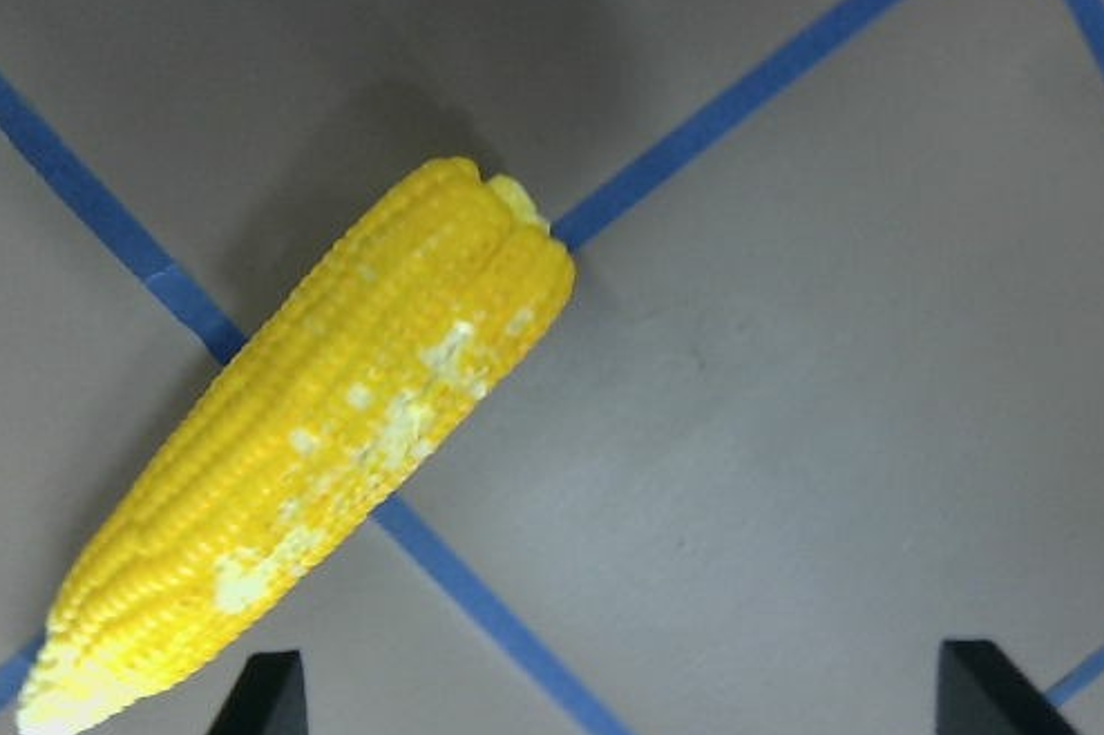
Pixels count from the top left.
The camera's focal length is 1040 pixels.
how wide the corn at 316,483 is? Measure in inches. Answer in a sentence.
The corn at 316,483 is approximately 1.9 inches in width.
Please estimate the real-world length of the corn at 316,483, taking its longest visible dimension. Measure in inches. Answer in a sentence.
Physically, the corn at 316,483 is about 7.2 inches in length.
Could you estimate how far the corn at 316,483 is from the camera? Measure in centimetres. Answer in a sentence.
The corn at 316,483 appears at a camera distance of 23.5 centimetres.
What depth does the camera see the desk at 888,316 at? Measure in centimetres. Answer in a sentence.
The desk at 888,316 lies at roughly 29.4 centimetres from the camera.
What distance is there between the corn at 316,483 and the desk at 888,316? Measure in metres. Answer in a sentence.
The distance separating the corn at 316,483 and the desk at 888,316 is roughly 0.165 metres.
